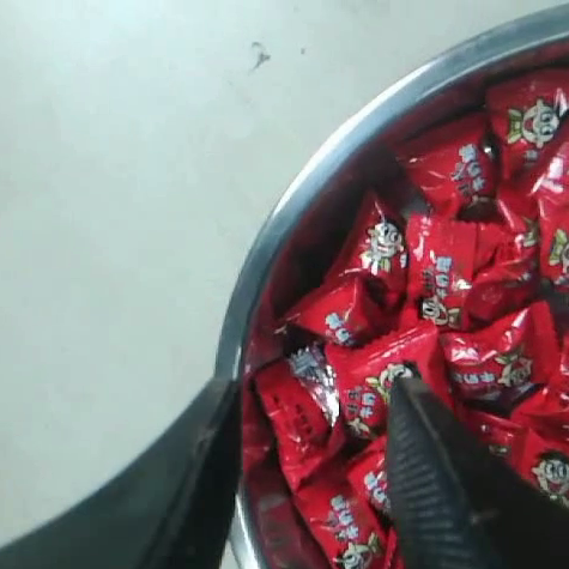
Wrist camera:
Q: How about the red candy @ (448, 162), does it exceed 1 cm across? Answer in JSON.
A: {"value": true}
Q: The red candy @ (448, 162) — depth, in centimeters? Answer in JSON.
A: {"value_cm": 17.2}
